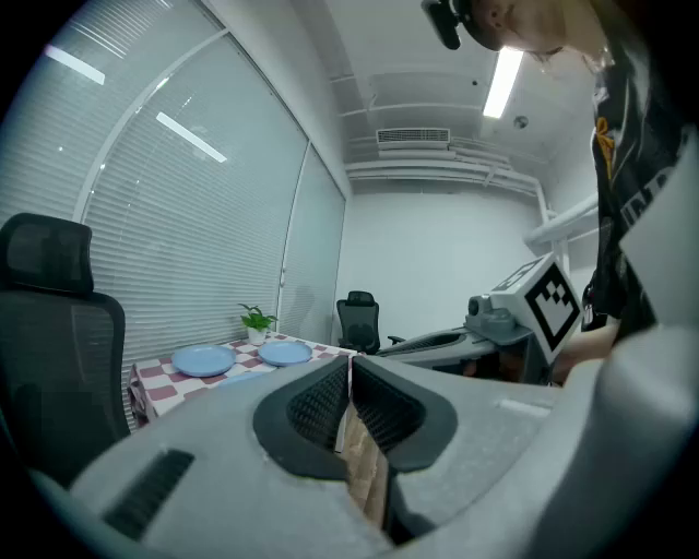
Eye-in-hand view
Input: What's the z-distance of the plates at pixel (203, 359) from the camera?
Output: 48.6 cm
